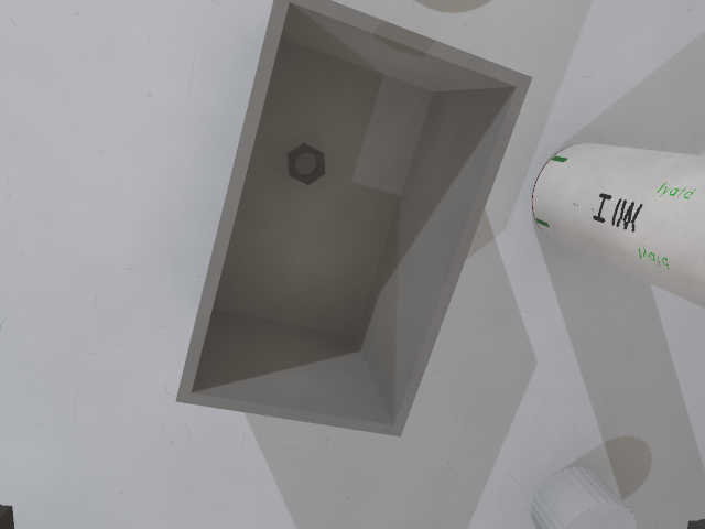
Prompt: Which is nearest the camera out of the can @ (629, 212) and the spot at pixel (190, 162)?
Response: The can @ (629, 212)

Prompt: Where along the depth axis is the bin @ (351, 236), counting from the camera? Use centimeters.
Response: 25 centimeters

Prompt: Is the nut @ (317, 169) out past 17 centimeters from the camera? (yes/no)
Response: Yes

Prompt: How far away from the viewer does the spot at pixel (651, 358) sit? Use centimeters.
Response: 32 centimeters

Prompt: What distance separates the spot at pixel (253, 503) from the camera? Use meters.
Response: 0.29 meters

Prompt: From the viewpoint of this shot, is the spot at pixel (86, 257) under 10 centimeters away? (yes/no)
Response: No

